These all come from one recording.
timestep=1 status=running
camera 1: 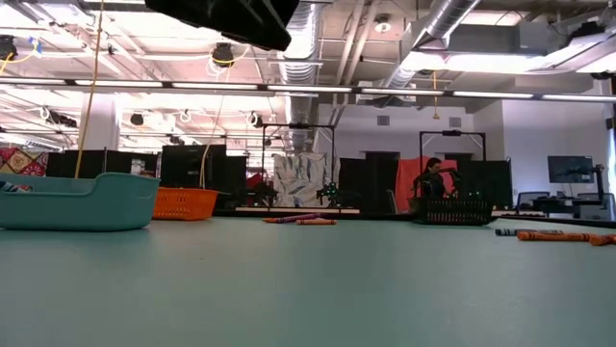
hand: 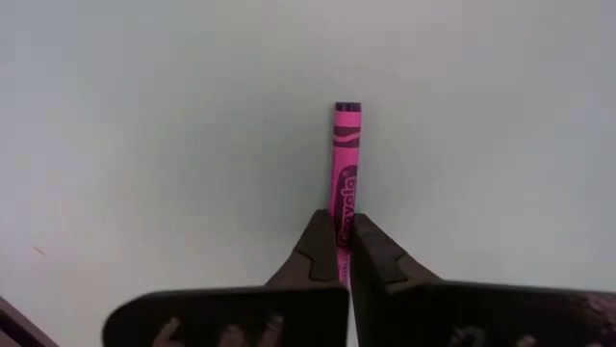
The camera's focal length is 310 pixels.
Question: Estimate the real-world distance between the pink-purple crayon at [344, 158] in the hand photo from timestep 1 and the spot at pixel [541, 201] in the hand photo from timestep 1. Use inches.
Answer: 2.9

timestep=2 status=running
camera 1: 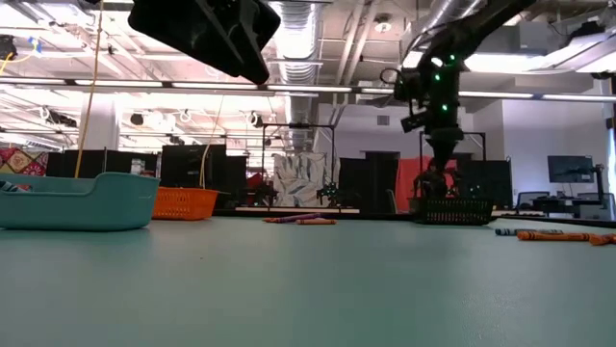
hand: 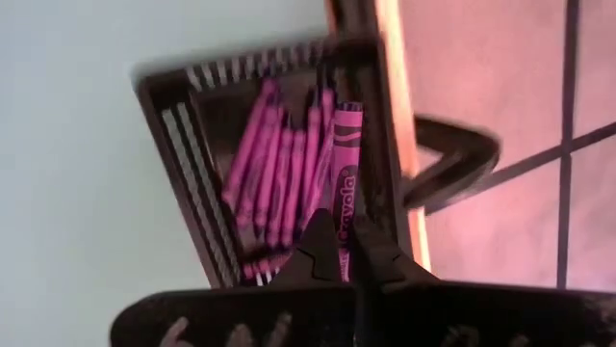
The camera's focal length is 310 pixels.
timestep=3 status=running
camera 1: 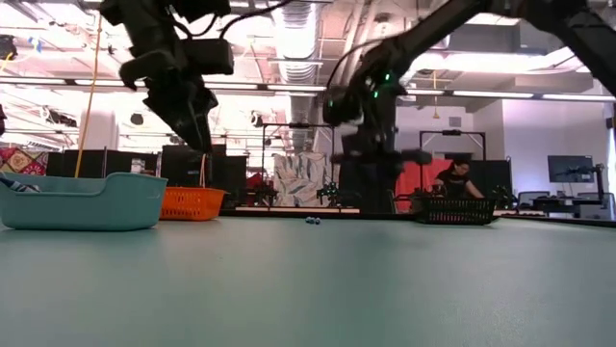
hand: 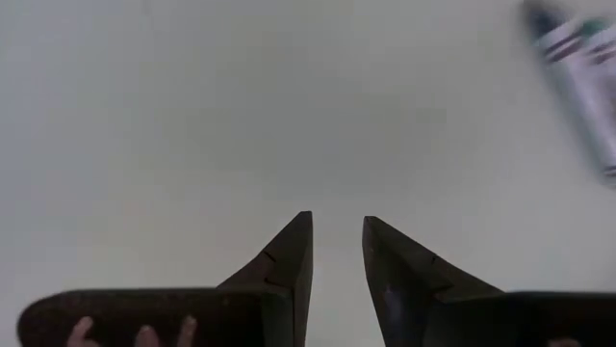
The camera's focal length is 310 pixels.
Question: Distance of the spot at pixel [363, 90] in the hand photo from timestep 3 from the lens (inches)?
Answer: 5.0

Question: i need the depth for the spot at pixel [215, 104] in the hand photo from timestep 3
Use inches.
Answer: 4.9

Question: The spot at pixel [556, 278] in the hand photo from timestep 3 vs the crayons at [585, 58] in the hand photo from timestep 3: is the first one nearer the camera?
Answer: No.

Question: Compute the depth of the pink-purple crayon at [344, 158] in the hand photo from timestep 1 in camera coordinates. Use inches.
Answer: 3.7

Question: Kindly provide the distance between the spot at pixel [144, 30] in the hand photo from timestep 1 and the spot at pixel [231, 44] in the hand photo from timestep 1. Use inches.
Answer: 1.0

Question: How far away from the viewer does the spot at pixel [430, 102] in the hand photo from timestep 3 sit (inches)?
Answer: 5.1

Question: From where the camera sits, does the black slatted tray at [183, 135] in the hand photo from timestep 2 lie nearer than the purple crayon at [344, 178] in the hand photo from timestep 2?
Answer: No.

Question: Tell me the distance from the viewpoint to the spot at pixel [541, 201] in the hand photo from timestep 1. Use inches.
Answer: 4.2

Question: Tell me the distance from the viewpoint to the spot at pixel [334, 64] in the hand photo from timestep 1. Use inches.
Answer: 3.6

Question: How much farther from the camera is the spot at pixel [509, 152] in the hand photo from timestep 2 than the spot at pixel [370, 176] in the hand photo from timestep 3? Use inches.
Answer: 44.8

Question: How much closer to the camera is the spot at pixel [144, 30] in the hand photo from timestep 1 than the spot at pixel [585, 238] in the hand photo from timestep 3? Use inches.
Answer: 2.7

